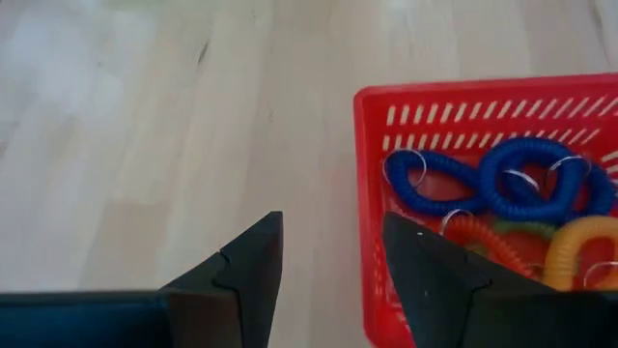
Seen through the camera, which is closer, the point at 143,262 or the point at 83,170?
the point at 143,262

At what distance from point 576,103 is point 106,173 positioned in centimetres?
28.0

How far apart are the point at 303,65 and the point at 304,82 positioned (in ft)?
0.052

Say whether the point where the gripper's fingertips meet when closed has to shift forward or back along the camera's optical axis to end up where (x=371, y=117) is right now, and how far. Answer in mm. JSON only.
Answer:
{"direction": "forward", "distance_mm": 51}

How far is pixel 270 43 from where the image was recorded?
9.64 inches

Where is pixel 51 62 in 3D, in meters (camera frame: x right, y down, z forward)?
(-0.218, -0.093, 0.264)

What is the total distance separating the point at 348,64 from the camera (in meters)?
0.229

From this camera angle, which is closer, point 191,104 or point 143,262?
point 143,262

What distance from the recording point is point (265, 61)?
0.238 metres

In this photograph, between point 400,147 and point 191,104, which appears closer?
point 400,147

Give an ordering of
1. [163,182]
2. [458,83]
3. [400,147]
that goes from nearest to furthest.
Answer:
1. [458,83]
2. [400,147]
3. [163,182]

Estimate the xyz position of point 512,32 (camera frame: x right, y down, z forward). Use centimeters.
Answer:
(14.7, -10.1, 22.3)

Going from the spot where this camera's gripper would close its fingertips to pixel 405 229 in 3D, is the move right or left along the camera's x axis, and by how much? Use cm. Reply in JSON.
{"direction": "right", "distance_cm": 1.7}

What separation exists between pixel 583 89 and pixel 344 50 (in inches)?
5.71

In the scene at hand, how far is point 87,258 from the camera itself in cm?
19.5

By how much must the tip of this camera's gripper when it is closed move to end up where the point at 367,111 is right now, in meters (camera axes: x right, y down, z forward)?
(0.019, -0.048, 0.045)

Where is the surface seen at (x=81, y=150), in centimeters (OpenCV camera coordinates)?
(-16.5, -1.6, 22.6)

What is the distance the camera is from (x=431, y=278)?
0.244 feet

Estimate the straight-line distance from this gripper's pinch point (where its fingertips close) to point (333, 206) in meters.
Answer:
0.081

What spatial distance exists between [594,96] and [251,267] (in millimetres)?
175

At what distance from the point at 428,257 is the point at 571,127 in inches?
5.75

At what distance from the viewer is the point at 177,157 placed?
0.706ft

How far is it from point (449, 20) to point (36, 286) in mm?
333

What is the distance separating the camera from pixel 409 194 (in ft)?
0.575

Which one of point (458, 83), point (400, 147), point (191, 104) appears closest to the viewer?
point (458, 83)

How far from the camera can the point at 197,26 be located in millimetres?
261

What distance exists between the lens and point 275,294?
3.59 inches
